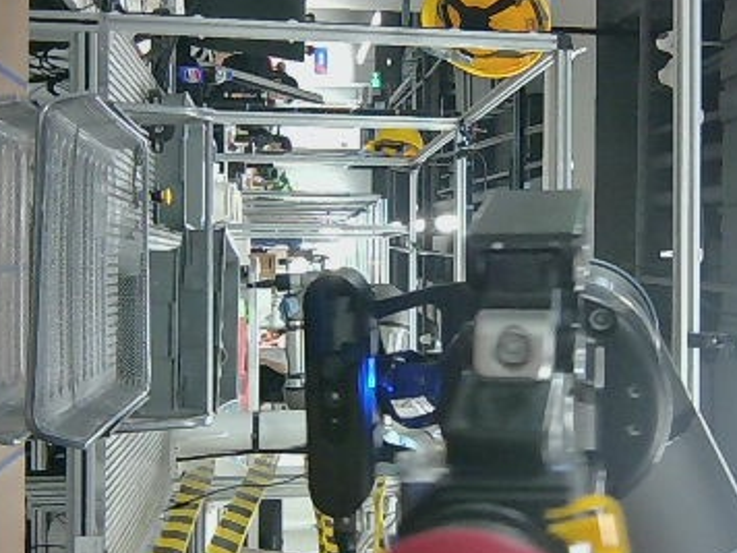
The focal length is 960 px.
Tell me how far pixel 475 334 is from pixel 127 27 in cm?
173.9

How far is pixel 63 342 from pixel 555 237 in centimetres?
58.7

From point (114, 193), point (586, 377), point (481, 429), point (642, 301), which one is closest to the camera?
point (481, 429)

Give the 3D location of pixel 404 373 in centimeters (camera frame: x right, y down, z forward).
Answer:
(1.4, 3.9, 38.1)

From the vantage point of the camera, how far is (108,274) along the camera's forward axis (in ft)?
3.110

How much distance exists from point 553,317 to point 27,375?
1.666 ft

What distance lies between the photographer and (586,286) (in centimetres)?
34.3

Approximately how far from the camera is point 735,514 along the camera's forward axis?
1.403ft

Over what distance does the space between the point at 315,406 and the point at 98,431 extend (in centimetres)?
45.1

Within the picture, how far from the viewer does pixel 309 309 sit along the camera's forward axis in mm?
367

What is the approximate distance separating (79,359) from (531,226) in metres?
0.636

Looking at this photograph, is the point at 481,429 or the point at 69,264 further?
the point at 69,264

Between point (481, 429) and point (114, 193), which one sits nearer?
point (481, 429)

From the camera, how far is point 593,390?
330 mm

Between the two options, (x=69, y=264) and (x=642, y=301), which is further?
(x=69, y=264)

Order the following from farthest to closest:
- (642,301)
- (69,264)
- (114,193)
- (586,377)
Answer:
(114,193) → (69,264) → (642,301) → (586,377)

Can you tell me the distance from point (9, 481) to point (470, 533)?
3.664 feet

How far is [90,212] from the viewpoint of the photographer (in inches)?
34.09

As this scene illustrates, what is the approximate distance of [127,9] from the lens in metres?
2.100

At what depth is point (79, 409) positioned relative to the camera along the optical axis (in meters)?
0.824

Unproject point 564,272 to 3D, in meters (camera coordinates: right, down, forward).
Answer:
(0.057, -0.001, 0.276)

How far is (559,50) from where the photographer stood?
1.926 metres

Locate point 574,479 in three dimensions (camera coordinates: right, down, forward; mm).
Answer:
(59, 58, 272)
